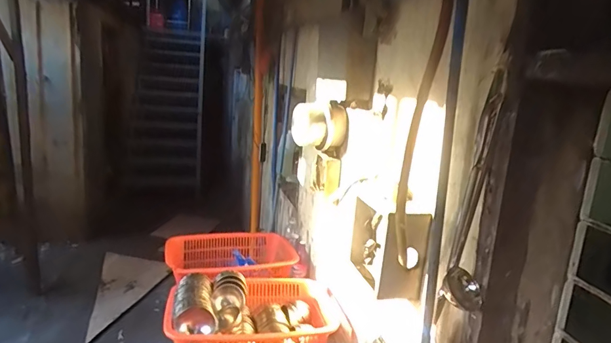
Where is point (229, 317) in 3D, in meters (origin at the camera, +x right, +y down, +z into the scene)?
(-0.229, 0.441, 1.328)

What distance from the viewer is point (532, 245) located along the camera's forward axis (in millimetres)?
761

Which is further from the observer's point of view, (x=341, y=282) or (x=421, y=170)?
(x=341, y=282)

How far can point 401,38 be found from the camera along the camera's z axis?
109.7cm

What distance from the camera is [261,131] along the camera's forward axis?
9.679 feet

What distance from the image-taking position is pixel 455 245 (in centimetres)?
81.6

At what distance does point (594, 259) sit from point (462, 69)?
1532 millimetres

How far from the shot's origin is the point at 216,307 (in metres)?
1.37

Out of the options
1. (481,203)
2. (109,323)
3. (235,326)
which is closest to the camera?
(481,203)

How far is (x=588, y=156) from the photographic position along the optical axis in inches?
29.30

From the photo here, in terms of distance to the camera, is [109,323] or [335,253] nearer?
[335,253]

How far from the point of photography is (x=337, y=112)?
143.1 centimetres

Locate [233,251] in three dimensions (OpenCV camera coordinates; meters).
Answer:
(-0.335, 0.371, 2.033)

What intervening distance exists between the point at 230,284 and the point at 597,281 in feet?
5.19

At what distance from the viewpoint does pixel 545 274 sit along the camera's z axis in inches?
30.86

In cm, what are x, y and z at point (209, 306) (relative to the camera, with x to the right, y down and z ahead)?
(-28.6, 40.2, 130.7)

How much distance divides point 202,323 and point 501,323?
2.681 feet

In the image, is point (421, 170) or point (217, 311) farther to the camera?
point (217, 311)

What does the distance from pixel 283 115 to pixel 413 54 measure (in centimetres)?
153.3

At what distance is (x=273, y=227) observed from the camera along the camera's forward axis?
8.508 feet

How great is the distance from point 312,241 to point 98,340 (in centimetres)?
149.3

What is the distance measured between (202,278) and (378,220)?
668mm

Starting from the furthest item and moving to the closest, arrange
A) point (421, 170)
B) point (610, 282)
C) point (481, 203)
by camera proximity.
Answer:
point (610, 282), point (421, 170), point (481, 203)
